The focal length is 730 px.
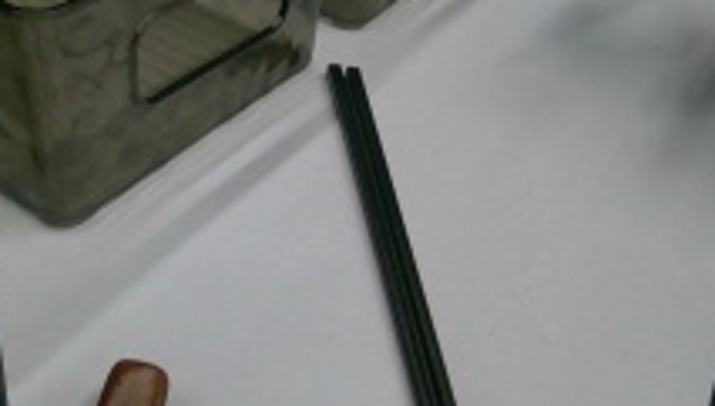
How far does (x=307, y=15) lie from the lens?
0.991 feet

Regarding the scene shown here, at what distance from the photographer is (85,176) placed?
222mm

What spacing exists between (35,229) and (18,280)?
2.2 cm

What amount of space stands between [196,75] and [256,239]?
62 mm

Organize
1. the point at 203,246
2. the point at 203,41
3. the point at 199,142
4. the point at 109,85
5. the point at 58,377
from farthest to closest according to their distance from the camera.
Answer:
the point at 203,41, the point at 199,142, the point at 203,246, the point at 109,85, the point at 58,377

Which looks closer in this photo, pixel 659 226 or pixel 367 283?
pixel 367 283

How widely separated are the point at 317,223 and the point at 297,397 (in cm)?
7.2

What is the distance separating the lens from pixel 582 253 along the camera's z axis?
265 mm

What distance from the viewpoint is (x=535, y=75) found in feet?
1.169

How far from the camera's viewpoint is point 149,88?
29.0 cm

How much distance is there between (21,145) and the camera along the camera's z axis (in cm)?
21.1

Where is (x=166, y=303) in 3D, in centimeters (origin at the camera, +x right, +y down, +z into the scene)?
(-5.8, 3.0, 21.4)

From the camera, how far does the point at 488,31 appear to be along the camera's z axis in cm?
38.2

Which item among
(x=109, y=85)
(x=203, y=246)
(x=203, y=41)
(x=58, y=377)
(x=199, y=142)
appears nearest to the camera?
(x=58, y=377)

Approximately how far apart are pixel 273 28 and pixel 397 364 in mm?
142

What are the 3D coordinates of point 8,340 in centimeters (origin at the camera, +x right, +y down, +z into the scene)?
(-9.8, 3.9, 19.3)

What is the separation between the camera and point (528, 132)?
1.047ft

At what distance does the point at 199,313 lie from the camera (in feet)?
0.701

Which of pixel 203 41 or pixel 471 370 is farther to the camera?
pixel 203 41

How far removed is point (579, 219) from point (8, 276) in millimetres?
201

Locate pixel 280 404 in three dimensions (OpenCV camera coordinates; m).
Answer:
(-0.021, 0.055, 0.195)

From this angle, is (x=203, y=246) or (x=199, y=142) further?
(x=199, y=142)

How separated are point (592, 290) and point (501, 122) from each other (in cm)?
9.6
